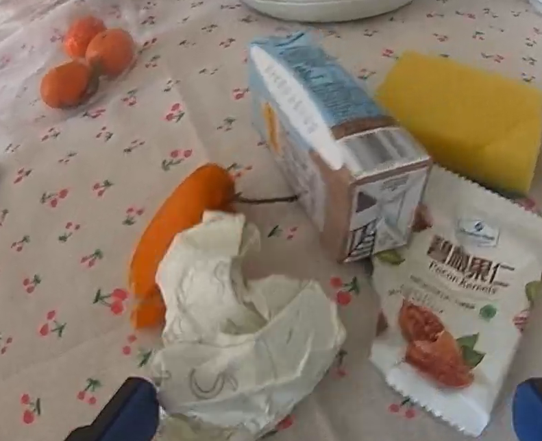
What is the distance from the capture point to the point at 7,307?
18.8 centimetres

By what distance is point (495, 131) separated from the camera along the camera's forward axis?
17.6 centimetres

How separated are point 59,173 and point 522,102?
265 mm

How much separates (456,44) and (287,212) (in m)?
0.189

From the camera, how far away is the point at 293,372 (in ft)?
0.388

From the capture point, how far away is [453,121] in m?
0.184

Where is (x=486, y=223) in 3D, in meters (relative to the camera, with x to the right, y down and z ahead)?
(0.094, 0.000, 0.168)

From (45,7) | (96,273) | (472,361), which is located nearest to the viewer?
(472,361)

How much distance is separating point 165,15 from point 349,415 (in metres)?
0.350

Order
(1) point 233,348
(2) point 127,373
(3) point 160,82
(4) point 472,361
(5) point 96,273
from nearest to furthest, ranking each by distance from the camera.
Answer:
1. (1) point 233,348
2. (4) point 472,361
3. (2) point 127,373
4. (5) point 96,273
5. (3) point 160,82

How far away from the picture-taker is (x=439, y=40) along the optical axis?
0.274 m

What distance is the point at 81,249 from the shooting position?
203 millimetres

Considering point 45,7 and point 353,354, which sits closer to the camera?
point 353,354

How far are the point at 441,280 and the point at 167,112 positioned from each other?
7.47 inches

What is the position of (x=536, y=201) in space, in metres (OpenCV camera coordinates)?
(0.136, -0.013, 0.187)

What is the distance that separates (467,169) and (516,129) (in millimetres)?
32

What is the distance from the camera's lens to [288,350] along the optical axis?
0.118m

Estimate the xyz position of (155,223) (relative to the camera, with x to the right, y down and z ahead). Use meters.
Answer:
(-0.048, 0.001, 0.171)

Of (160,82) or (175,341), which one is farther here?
(160,82)

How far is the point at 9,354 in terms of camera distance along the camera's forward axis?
0.172 meters

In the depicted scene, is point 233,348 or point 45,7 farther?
point 45,7

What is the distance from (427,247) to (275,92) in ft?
0.318

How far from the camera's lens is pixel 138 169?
9.08 inches
